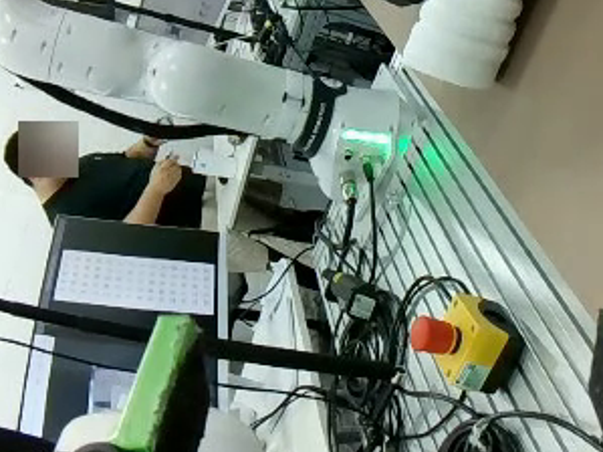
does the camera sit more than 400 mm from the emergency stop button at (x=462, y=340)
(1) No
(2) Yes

(2)

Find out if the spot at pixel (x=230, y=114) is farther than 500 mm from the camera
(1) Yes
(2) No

(1)

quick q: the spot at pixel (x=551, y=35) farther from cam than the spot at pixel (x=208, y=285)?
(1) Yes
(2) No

(2)

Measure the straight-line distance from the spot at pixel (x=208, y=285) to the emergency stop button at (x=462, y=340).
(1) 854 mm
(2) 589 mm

(1)

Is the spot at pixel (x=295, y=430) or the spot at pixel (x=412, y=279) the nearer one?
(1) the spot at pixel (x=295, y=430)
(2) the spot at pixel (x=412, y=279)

(2)

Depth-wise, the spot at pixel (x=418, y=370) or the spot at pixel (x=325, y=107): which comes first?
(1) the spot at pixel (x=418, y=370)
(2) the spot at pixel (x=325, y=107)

(1)

